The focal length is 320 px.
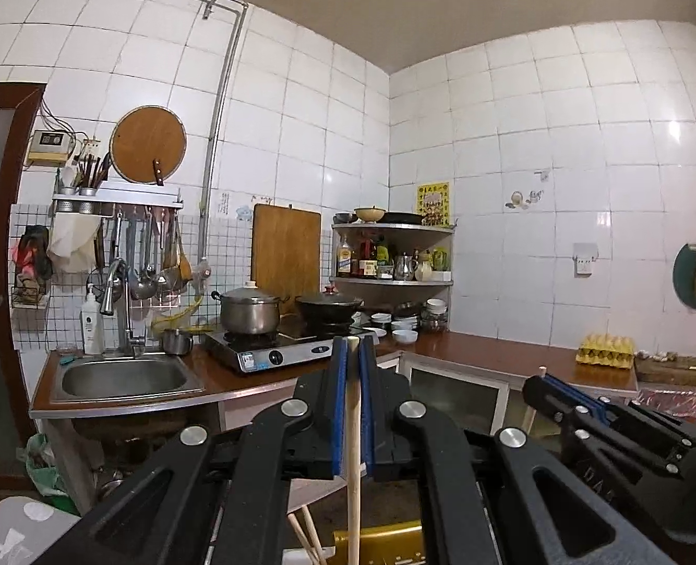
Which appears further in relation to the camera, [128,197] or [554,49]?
[554,49]

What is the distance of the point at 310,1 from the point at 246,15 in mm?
390

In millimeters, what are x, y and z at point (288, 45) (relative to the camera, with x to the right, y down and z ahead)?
(-375, -1449, 1568)

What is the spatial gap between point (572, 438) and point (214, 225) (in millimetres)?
1540

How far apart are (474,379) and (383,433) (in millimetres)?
1337

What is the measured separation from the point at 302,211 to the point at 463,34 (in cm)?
162.9

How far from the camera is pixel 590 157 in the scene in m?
1.27

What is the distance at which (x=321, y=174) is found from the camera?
1848 mm

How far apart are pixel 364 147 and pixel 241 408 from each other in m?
1.82

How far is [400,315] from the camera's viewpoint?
2044 millimetres

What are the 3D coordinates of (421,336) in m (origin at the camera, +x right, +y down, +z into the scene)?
(0.424, 0.315, 1.828)

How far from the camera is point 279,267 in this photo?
1.67m

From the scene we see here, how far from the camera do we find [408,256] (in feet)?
6.30

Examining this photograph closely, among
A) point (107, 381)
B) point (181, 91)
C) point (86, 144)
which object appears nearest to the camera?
point (107, 381)

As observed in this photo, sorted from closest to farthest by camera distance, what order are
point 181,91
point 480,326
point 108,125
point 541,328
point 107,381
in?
point 107,381 → point 108,125 → point 181,91 → point 541,328 → point 480,326

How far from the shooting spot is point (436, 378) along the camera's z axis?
1399mm

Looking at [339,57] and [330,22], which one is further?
[339,57]

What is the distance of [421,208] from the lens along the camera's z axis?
2.10 m

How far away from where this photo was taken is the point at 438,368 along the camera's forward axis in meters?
1.38

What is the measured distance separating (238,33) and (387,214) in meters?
1.39

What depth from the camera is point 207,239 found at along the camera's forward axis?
54.87 inches

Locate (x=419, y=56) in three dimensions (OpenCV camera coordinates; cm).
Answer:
(53.2, -168.7, 194.3)

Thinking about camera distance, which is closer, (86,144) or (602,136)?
(86,144)
